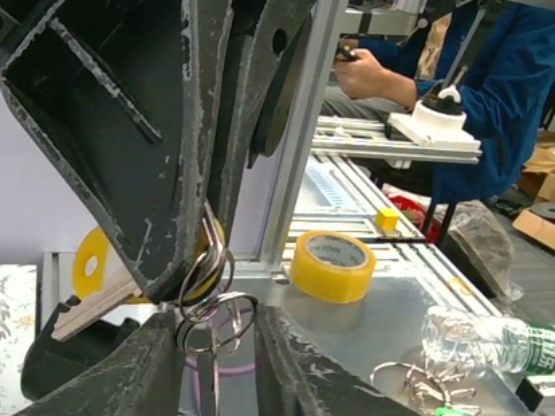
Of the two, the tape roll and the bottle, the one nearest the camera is the bottle.
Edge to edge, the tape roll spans 103 millimetres.
